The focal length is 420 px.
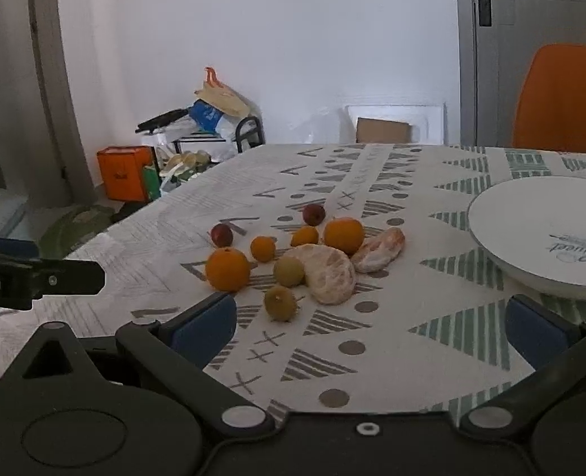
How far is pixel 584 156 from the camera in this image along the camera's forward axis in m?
0.514

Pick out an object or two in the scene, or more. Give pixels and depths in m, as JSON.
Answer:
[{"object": "white plate", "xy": [525, 212], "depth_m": 0.376}]

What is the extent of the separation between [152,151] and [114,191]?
523 millimetres

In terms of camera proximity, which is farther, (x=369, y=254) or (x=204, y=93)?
(x=204, y=93)

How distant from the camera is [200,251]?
447 mm

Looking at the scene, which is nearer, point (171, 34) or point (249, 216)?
point (249, 216)

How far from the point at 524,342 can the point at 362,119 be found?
6.115 ft

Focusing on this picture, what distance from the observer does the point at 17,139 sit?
8.674ft

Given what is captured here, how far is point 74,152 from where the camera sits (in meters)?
2.629

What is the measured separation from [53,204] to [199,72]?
1.615 metres

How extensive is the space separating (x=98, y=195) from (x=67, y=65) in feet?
3.055

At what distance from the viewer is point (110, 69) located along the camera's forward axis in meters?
2.439

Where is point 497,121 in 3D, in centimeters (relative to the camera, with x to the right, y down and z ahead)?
(87.7, -50.0, 161.5)

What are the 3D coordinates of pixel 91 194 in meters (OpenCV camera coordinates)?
(-1.458, -0.274, 2.766)

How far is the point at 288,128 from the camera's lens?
208.6 centimetres

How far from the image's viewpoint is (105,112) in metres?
2.628

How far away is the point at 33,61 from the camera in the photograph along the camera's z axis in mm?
2310

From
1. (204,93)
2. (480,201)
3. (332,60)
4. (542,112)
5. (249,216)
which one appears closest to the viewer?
(480,201)
